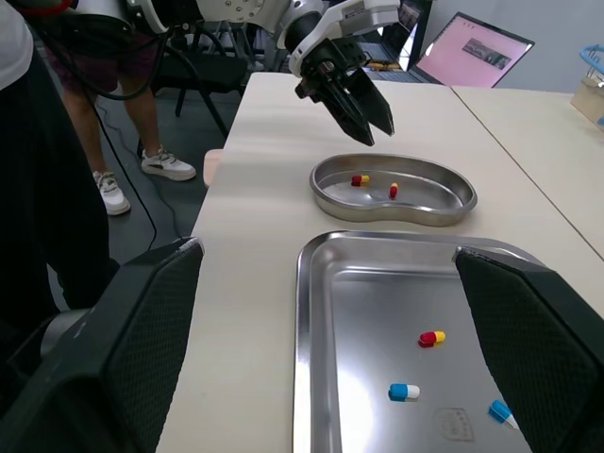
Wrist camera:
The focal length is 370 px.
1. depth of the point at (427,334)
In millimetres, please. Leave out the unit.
256
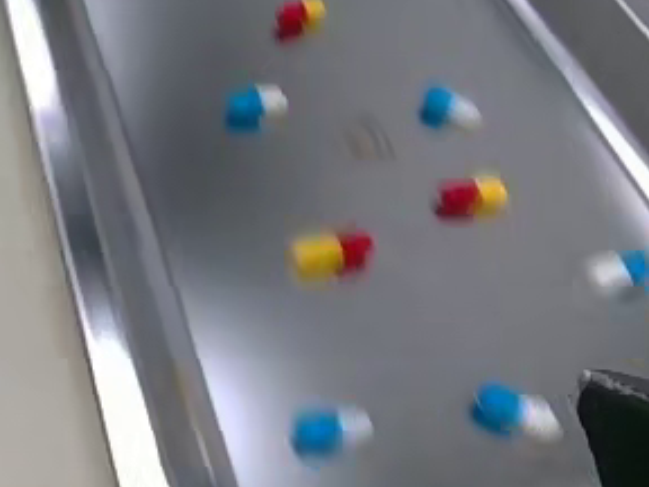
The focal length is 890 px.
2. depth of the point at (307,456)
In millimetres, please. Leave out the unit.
205
